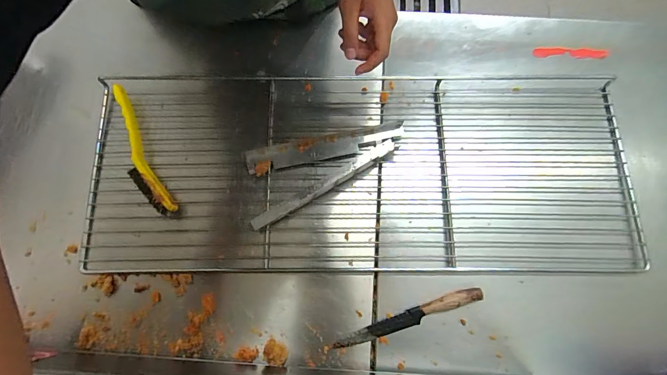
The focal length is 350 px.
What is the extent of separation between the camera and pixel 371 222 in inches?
20.90

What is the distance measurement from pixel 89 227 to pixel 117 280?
9.3cm

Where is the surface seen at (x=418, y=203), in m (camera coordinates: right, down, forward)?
(0.131, 0.024, 0.546)

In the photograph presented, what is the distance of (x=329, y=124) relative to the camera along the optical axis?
22.05 inches

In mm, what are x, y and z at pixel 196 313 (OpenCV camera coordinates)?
(-190, 175, 492)

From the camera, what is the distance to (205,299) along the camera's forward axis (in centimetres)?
49.8

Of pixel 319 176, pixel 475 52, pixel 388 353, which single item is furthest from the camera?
pixel 475 52

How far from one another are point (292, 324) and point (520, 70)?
1.798 feet

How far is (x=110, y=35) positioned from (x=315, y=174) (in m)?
0.40

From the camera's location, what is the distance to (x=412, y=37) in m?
0.61

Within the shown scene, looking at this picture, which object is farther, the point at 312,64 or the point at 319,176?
the point at 312,64

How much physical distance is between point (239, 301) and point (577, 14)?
78.08 inches

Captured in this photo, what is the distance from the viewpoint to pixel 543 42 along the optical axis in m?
0.59

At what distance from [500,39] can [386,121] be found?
249mm

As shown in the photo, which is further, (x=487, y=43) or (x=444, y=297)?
(x=487, y=43)

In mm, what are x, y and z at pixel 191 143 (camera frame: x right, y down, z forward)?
(-233, -72, 580)

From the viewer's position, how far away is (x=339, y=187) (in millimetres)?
540

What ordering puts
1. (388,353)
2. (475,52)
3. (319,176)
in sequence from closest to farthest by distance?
(388,353), (319,176), (475,52)

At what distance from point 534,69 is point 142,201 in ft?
2.19

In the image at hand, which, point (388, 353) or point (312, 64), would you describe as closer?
point (388, 353)

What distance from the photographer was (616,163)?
0.55m

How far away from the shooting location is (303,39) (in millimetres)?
596

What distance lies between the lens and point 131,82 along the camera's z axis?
0.57 m
